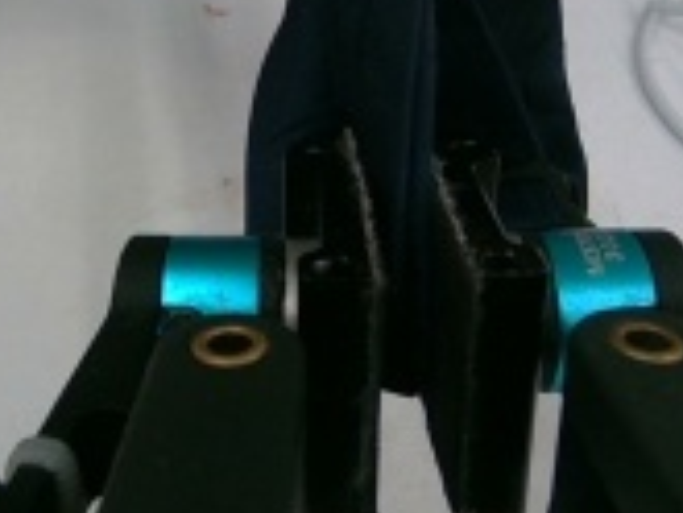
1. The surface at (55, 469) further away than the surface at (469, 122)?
No
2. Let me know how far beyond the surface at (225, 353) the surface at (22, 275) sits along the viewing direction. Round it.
~20 centimeters
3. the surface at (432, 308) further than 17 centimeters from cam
No
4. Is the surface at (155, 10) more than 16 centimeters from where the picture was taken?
Yes
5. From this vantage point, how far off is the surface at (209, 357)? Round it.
~7 centimeters
